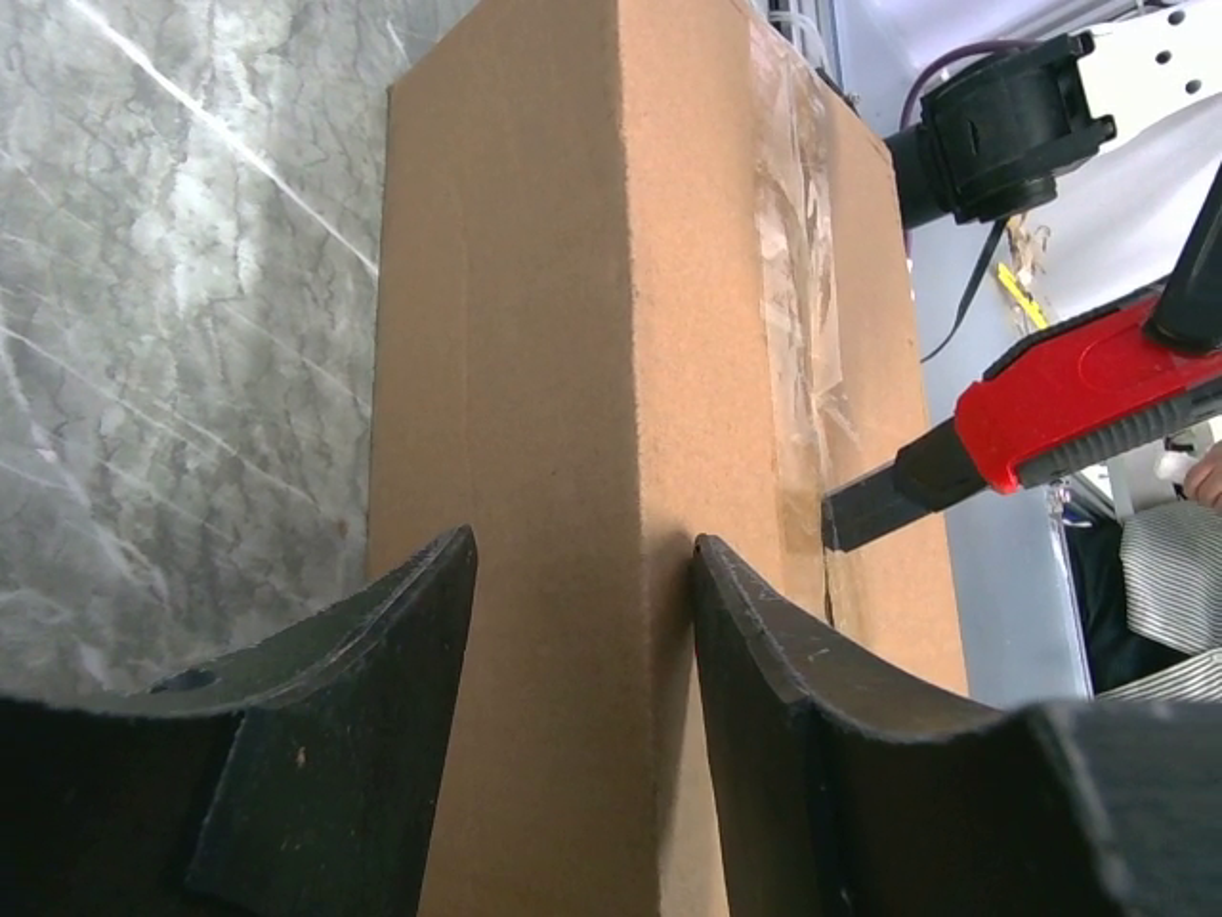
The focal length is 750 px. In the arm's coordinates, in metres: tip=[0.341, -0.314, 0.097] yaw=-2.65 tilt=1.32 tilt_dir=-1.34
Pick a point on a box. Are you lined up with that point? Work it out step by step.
Box: pixel (575, 402)
Where the gripper would land if it went straight down: (579, 552)
Gap right in the image ~ -0.004 m
Gap up in the image ~ 0.031 m
Image right, in the arm's axes = (cos(yaw), sin(yaw)) = (cos(-2.65), sin(-2.65)) = (-0.882, -0.472)
Image up, in the arm's axes = (-sin(yaw), cos(yaw)) = (0.472, -0.882)
Move = gap right * image right + gap up * image up = -0.004 * (-0.882, -0.472) + 0.031 * (0.472, -0.882) = (0.018, -0.025) m
Goal = tip + move = (0.341, -0.314) + (0.018, -0.025) = (0.359, -0.339) m
Length of the move = sqrt(0.018**2 + (-0.025)**2) = 0.031 m
Lined up (within 0.02 m)? 0.031 >= 0.02, so no
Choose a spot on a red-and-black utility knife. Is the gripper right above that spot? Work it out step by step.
Red-and-black utility knife: pixel (1127, 373)
Where the gripper would land if it went straight down: (579, 552)
Gap right in the image ~ 0.082 m
Gap up in the image ~ 0.040 m
Image right, in the arm's axes = (cos(yaw), sin(yaw)) = (cos(-2.65), sin(-2.65)) = (-0.882, -0.472)
Image up, in the arm's axes = (-sin(yaw), cos(yaw)) = (0.472, -0.882)
Move = gap right * image right + gap up * image up = 0.082 * (-0.882, -0.472) + 0.040 * (0.472, -0.882) = (-0.053, -0.074) m
Goal = tip + move = (0.341, -0.314) + (-0.053, -0.074) = (0.288, -0.388) m
Length of the move = sqrt((-0.053)**2 + (-0.074)**2) = 0.091 m
Lined up (within 0.02 m)? 0.091 >= 0.02, so no
